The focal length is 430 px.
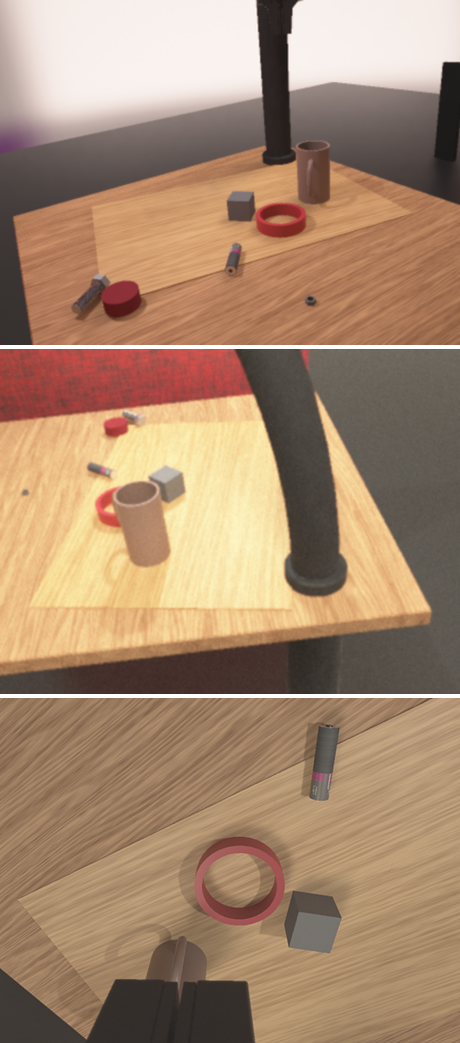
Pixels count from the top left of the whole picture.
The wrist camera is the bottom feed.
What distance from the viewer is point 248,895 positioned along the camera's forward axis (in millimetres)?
462

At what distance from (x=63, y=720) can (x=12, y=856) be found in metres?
0.155

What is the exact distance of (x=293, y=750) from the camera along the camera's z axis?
39.7 cm

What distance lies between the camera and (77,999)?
1.740 feet

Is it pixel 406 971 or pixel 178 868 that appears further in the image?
pixel 406 971

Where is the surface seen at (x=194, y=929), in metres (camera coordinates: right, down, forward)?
(-0.040, 0.066, 0.482)

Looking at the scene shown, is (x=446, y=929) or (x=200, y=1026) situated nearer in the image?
(x=200, y=1026)

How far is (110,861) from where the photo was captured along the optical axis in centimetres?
44.5

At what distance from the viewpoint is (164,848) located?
0.438m

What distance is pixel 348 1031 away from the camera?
0.549 m

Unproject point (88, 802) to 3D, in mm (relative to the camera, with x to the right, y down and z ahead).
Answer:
(-139, -67, 420)

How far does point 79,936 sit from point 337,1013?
1.073 ft

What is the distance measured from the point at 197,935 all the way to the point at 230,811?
0.151 meters

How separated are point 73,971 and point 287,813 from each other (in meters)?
0.315

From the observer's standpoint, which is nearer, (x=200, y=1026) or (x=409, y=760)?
(x=200, y=1026)

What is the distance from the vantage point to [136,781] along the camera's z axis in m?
0.410

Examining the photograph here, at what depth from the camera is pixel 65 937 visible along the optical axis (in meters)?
0.488
